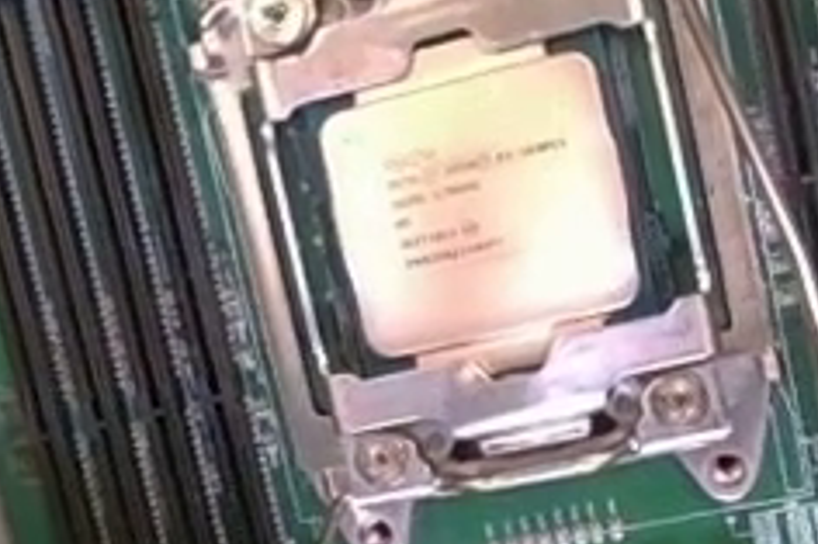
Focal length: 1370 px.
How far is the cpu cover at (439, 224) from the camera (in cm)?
20.8
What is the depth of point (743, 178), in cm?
19.9
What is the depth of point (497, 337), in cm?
20.5
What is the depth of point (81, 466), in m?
0.228
